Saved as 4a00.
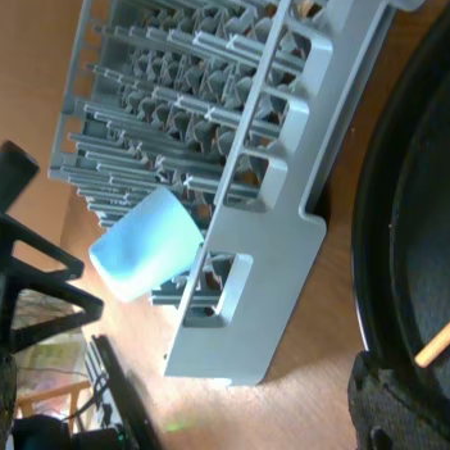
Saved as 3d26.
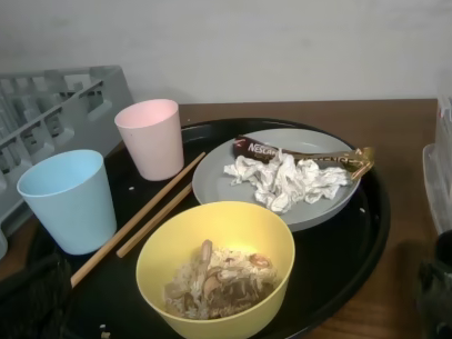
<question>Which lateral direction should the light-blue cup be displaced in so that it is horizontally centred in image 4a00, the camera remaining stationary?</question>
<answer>right</answer>
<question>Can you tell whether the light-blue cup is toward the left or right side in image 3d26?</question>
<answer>left</answer>
